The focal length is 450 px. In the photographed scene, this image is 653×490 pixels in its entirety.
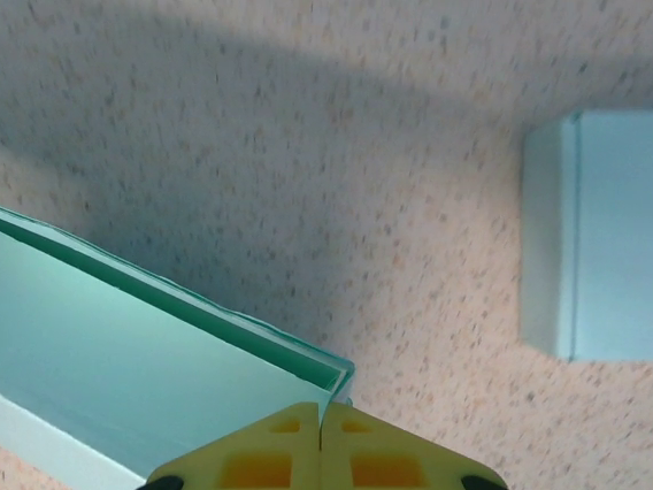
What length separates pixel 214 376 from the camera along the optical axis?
0.428ft

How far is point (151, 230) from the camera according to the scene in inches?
8.85

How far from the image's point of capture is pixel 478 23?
0.744 feet

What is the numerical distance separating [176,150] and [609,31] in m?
0.223

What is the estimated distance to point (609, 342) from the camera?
0.609 feet

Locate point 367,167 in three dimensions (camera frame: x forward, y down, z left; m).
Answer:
(0.226, -0.038, -0.020)

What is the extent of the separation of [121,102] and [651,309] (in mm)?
259

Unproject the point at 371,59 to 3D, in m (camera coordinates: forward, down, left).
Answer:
(0.226, -0.092, -0.022)

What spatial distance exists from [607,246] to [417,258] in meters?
0.081

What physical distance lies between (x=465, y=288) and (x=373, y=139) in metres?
0.087

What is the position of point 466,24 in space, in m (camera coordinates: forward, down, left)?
(0.227, -0.109, -0.069)

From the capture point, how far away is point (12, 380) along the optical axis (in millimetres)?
124

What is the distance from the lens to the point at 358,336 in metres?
0.227

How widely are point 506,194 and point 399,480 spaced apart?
186 mm

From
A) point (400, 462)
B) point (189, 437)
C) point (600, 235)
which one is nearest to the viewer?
point (400, 462)

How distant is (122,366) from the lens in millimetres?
133

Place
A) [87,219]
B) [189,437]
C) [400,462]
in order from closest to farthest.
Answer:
[400,462] < [189,437] < [87,219]

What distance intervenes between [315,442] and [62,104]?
0.742ft

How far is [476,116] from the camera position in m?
0.227

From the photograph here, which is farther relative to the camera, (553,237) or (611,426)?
(611,426)

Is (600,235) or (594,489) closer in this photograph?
(600,235)

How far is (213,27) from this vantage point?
225 mm

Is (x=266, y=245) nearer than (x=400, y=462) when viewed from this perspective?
No
